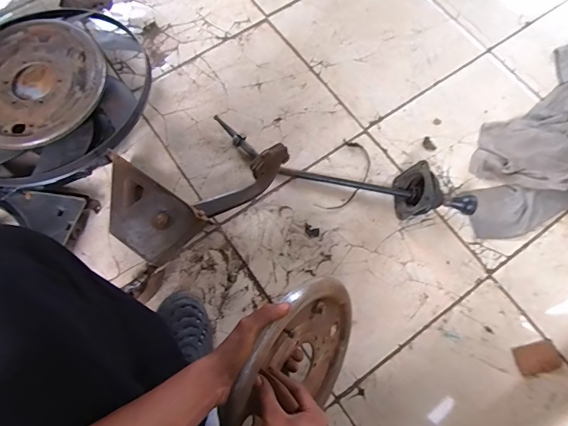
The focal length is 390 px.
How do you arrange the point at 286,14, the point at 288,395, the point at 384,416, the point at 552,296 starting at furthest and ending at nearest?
the point at 286,14
the point at 552,296
the point at 384,416
the point at 288,395

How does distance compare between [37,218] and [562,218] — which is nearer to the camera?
[37,218]

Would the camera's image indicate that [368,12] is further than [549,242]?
Yes

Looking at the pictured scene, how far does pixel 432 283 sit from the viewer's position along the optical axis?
30.92 inches

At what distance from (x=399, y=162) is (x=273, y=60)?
38.0 cm

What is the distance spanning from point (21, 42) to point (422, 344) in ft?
3.23

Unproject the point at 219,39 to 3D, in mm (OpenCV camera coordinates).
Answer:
(-159, -422, 923)

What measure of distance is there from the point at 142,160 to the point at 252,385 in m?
0.54

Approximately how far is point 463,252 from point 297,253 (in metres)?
0.34

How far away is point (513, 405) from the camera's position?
71.3 cm

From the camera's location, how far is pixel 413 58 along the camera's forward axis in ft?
3.05

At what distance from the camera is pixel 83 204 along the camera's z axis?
0.73m

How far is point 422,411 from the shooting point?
0.71 metres

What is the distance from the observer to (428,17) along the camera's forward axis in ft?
3.14

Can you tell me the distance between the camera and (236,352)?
0.46 metres

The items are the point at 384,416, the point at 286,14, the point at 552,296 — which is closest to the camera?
the point at 384,416

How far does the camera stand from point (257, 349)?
18.95 inches

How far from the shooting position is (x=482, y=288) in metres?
0.79

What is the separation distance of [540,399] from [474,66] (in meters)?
0.72

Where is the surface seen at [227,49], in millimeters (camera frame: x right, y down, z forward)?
(-139, -394, 914)

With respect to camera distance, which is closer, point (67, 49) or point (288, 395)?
point (288, 395)

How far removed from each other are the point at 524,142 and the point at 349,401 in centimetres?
64.8

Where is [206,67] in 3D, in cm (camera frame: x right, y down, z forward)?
(-18.4, -34.3, 89.7)
